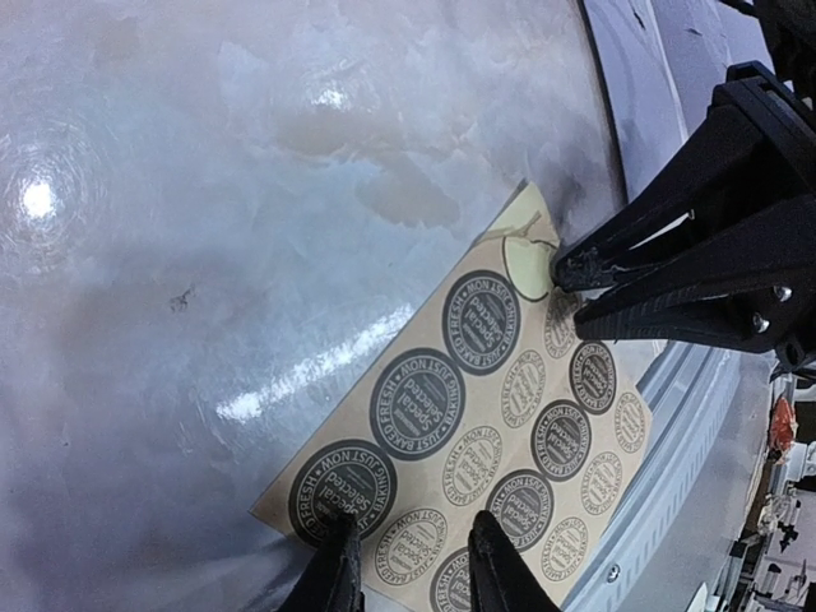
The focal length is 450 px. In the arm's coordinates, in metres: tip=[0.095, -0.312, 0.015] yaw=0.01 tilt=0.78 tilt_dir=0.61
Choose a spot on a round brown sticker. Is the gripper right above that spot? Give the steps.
Round brown sticker: pixel (412, 542)
Spot straight below the gripper: (388, 513)
Gap right in the picture: about 0.007 m
Gap up in the picture: about -0.012 m
Picture right, in the arm's axes = (cos(yaw), sin(yaw)) = (cos(0.01), sin(0.01)) = (1.000, 0.010)
Picture up, in the arm's axes = (-sin(yaw), cos(yaw)) = (-0.010, 1.000)
Move = gap right * picture right + gap up * picture up = 0.007 * (1.000, 0.010) + (-0.012) * (-0.010, 1.000) = (0.007, -0.012) m
Target = tip + move = (0.095, -0.312) + (0.007, -0.012) = (0.102, -0.324) m
Distance to move = sqrt(0.007^2 + (-0.012)^2) = 0.014 m
Lined up (within 0.02 m)? 0.014 < 0.02, so yes
